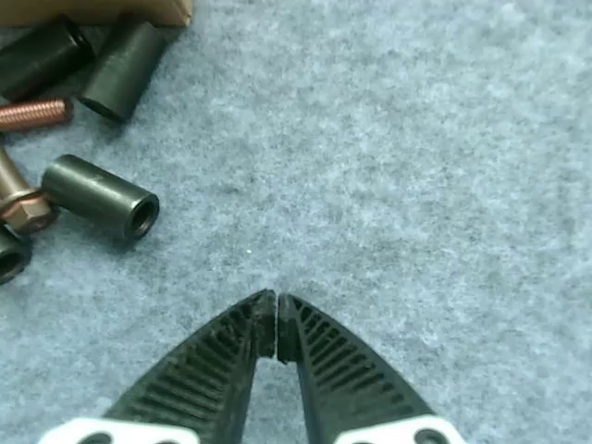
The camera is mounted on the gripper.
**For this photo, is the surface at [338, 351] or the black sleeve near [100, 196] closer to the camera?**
the surface at [338, 351]

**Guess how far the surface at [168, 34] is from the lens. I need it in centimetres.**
16.0 centimetres

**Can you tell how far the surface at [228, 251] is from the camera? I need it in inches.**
5.7 inches

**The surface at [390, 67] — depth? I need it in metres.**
0.149 metres

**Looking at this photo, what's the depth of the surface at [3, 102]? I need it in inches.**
6.1 inches

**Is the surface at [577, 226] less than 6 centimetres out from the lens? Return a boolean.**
false

